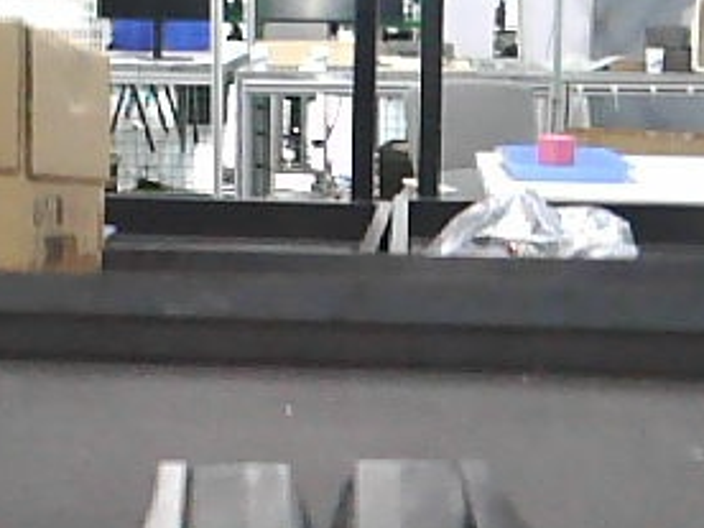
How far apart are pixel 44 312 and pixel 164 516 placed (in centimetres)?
105.2

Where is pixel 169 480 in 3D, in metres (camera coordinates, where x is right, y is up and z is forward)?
(-0.017, -0.020, 0.116)

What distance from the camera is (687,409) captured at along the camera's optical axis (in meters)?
0.975

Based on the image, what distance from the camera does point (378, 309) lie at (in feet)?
3.507

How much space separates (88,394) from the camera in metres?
1.034

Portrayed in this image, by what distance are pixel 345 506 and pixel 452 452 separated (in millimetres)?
793

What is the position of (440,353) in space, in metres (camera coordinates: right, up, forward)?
(0.075, -0.076, 1.080)

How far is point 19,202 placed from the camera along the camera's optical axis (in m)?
1.106

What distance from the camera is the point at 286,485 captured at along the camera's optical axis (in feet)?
0.352

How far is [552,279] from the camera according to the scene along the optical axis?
108.8 cm

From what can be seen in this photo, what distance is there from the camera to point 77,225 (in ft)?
4.078

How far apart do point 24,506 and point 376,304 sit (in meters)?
0.368

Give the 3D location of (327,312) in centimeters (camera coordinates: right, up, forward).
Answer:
(-2.1, -4.1, 107.2)

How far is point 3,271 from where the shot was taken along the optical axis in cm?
112.7

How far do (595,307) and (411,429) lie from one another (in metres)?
0.227

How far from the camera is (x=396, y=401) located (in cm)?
99.6

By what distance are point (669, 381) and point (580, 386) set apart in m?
0.073
